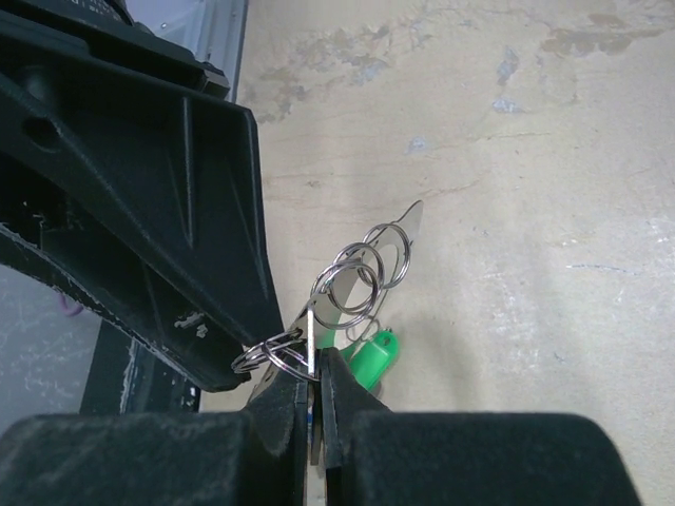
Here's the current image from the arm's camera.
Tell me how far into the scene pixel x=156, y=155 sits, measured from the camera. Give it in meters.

0.136

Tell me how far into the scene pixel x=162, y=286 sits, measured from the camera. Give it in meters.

0.145

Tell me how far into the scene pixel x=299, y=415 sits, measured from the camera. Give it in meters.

0.084

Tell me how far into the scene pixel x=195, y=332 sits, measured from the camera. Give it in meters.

0.142

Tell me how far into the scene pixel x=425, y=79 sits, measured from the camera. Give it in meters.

0.389

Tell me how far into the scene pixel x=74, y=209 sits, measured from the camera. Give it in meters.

0.141

